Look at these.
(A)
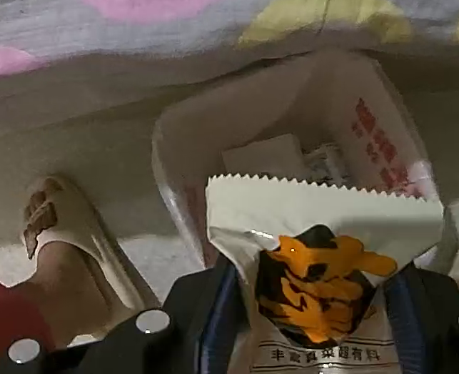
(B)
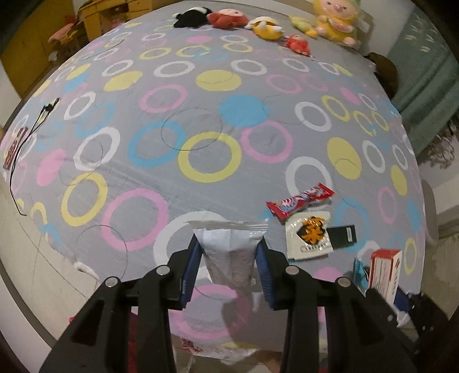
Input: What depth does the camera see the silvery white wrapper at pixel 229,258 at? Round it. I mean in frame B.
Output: 12 cm
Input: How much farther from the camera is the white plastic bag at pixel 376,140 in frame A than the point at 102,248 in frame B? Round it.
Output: 24 cm
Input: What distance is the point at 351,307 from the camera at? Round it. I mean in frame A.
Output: 10 cm
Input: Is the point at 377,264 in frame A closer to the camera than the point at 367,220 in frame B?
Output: Yes
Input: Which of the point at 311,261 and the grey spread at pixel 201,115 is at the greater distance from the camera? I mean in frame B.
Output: The grey spread at pixel 201,115
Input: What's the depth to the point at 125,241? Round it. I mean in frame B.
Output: 22 cm
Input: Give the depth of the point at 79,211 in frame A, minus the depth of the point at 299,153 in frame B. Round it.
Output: 27 cm
